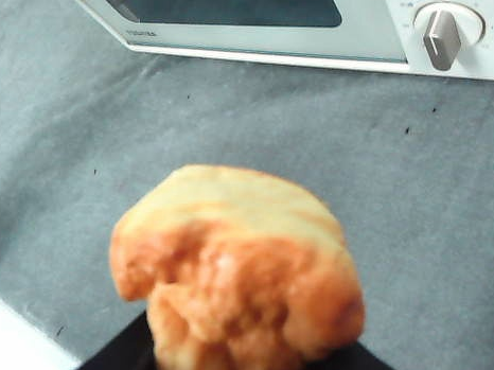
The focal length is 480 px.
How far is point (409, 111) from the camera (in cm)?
33.9
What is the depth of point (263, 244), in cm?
8.0
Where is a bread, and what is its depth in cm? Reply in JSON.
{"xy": [237, 287], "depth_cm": 7.8}
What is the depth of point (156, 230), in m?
0.08
